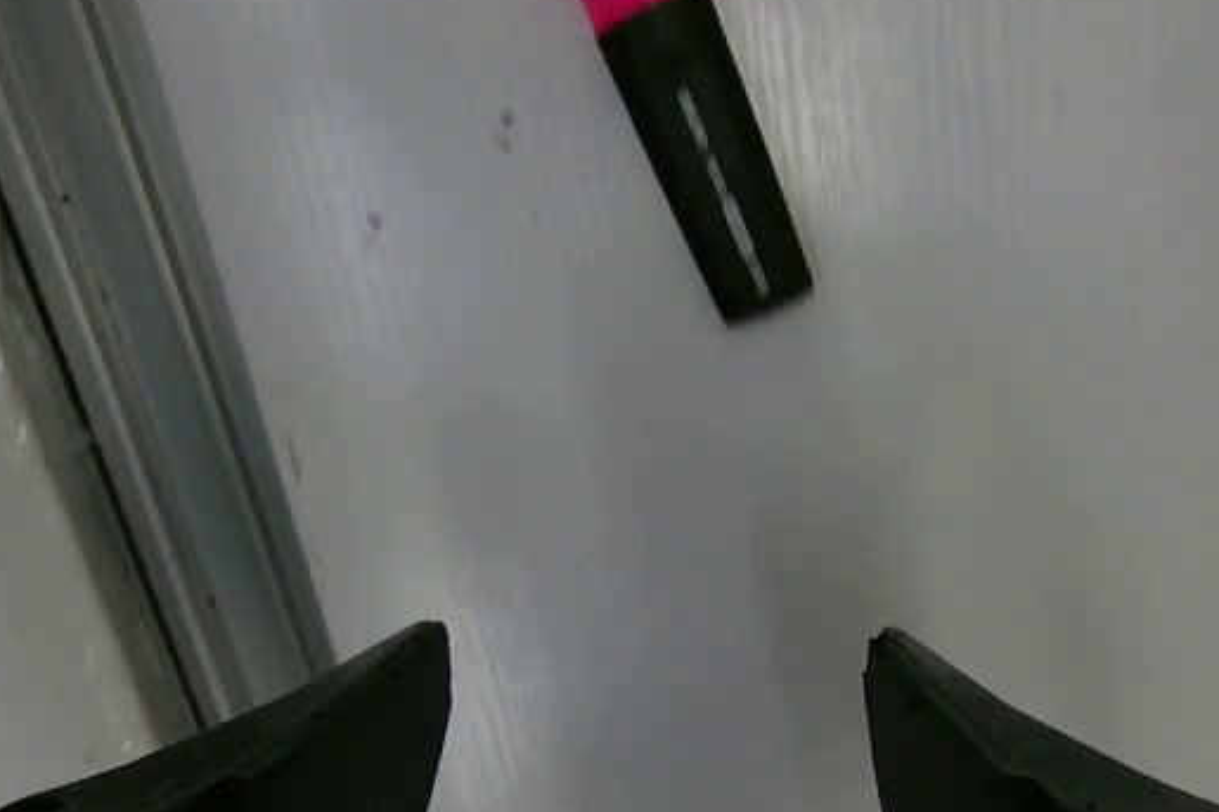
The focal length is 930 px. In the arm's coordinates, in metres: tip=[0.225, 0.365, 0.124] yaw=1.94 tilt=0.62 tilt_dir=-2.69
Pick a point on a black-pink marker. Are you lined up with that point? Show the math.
Black-pink marker: pixel (656, 22)
Spot straight below the gripper: (694, 499)
Error right in the picture ~ -0.007 m
Error up in the picture ~ 0.112 m
Picture right, in the arm's axes = (cos(yaw), sin(yaw)) = (cos(1.94), sin(1.94)) = (-0.361, 0.933)
Picture up, in the arm's axes = (-sin(yaw), cos(yaw)) = (-0.933, -0.361)
Move = error right * picture right + error up * picture up = -0.007 * (-0.361, 0.933) + 0.112 * (-0.933, -0.361) = (-0.102, -0.047) m
Target = tip + move = (0.225, 0.365) + (-0.102, -0.047) = (0.123, 0.318) m
Length of the move = sqrt((-0.102)**2 + (-0.047)**2) = 0.112 m
Lined up (within 0.02 m)? 0.112 >= 0.02, so no
